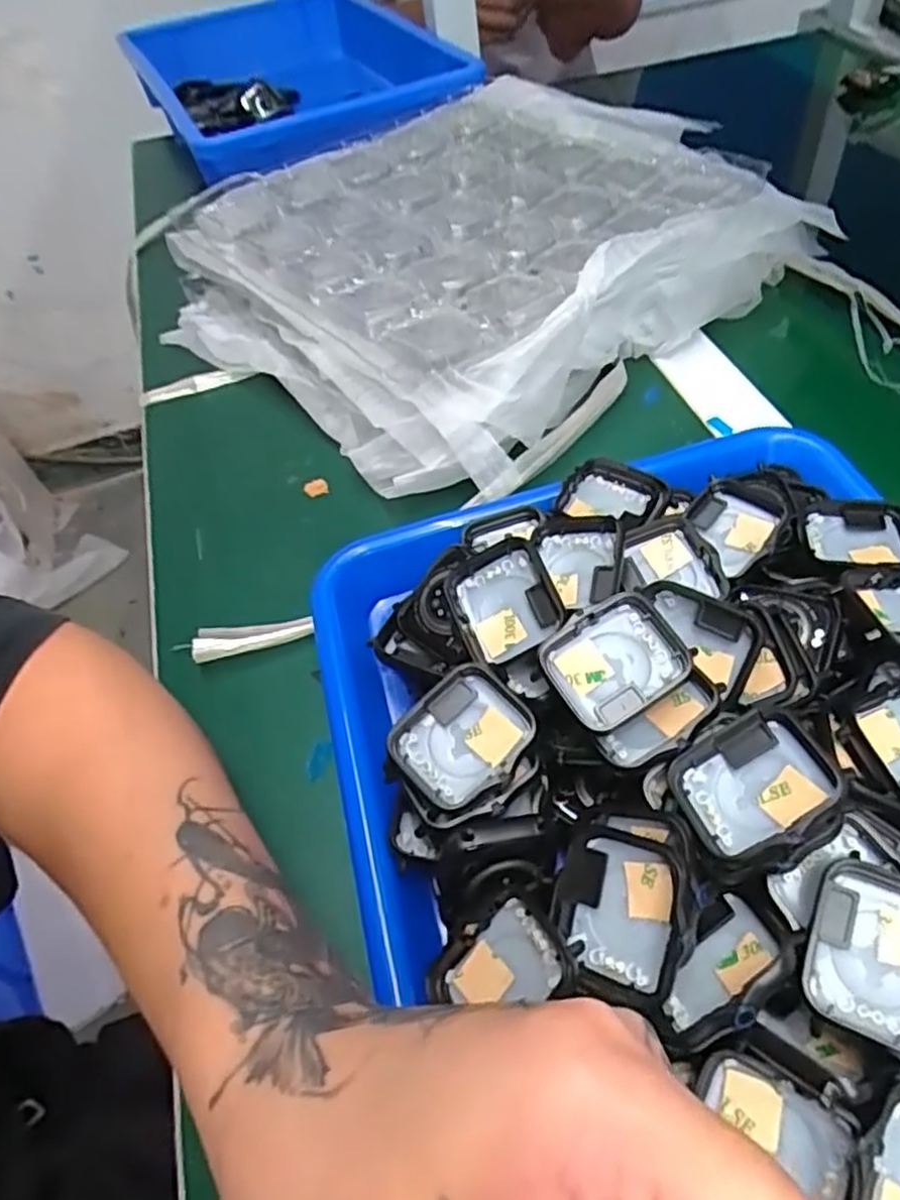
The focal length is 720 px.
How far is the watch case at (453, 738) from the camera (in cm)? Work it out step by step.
Opposite edges: (415, 788), (515, 695)
Actual span ~ 4.5 cm
Apparent span = sqrt((515 - 415)**2 + (788 - 695)**2) = 137 px
Depth = focal length * actual span / apparent span = 720 * 4.5 / 137 = 23.6 cm
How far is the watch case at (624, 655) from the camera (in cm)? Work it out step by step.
Opposite edges: (562, 699), (667, 625)
Actual span ~ 4.2 cm
Apparent span = sqrt((667 - 562)**2 + (699 - 625)**2) = 128 px
Depth = focal length * actual span / apparent span = 720 * 4.2 / 128 = 23.6 cm
